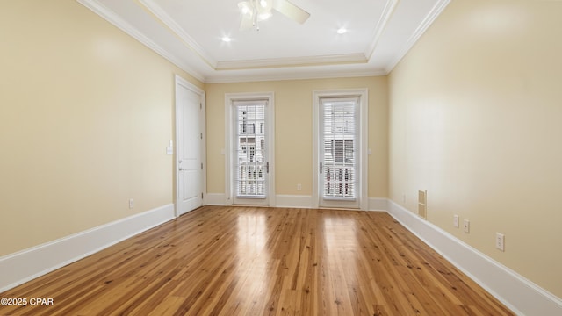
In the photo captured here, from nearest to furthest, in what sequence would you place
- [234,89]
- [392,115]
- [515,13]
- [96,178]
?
[515,13] < [96,178] < [392,115] < [234,89]

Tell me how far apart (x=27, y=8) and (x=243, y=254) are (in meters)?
3.01

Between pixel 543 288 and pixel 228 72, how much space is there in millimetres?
4985

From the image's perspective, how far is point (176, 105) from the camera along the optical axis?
4176 millimetres

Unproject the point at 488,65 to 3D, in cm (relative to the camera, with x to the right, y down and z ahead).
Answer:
(170, -76, 193)

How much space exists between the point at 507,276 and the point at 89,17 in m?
4.56

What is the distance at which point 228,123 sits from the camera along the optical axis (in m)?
5.20

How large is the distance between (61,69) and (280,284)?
292 cm

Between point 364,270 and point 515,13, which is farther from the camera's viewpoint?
point 364,270

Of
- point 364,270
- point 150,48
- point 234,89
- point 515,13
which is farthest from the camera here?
point 234,89

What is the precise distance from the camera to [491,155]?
188cm

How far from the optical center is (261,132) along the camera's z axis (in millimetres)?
5195

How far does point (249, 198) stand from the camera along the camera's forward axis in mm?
5191

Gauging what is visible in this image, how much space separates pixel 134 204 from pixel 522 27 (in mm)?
4297

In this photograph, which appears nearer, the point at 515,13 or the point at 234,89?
the point at 515,13

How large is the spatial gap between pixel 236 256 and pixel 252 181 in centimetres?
277

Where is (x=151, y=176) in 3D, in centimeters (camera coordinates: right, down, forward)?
(-196, 29, 358)

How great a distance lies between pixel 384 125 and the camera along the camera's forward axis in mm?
4711

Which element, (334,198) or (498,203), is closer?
(498,203)

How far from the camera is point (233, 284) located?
1963 mm

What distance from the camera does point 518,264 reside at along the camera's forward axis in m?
1.65

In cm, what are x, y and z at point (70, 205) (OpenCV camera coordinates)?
(-215, 49, 241)

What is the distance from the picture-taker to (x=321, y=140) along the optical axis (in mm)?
5012
